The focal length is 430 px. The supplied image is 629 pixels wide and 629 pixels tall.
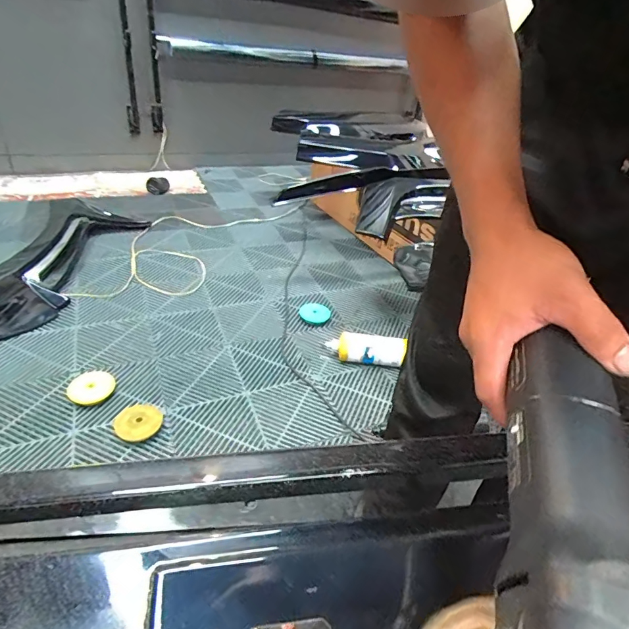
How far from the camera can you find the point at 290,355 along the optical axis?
1.201m

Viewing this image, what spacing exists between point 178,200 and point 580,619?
2.015 meters

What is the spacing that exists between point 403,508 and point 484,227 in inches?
8.58

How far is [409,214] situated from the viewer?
1.175 meters

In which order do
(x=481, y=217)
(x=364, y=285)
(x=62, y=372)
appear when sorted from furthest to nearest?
(x=364, y=285) > (x=62, y=372) > (x=481, y=217)

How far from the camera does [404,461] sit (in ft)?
1.175

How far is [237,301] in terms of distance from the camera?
1372 millimetres

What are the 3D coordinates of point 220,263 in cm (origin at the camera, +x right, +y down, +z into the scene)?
(-33.7, -18.2, 152.2)

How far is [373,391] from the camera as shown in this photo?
1.083 metres

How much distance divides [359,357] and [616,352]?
3.039 ft

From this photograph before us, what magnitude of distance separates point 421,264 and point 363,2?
1.744 m

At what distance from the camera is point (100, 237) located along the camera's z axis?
1551 millimetres

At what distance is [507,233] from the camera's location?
0.287 m

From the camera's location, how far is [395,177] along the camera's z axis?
1355 mm

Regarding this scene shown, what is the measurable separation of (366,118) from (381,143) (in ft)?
1.249

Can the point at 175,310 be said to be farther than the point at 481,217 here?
Yes

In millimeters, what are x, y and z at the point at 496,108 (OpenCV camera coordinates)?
(136, -154, 320)

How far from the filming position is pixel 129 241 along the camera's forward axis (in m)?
1.572

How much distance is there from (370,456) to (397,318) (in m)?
1.050

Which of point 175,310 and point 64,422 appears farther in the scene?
point 175,310

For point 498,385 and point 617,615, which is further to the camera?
point 498,385

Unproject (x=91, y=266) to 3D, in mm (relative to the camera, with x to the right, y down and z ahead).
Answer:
(-752, -163, 1435)

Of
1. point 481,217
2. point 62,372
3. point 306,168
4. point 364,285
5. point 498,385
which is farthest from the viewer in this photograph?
point 306,168
